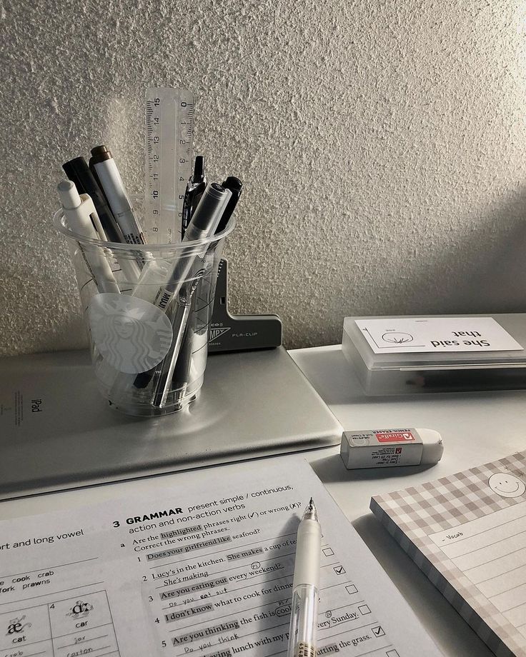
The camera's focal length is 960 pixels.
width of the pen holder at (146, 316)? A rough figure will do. ~0.09 m
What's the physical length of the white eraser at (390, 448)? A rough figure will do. ~0.06 m
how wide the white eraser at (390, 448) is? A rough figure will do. ~0.02 m
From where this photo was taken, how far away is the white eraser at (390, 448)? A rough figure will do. ~0.52 m
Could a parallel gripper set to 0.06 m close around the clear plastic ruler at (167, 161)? Yes
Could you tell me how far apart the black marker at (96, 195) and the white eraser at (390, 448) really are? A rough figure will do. ~0.21 m
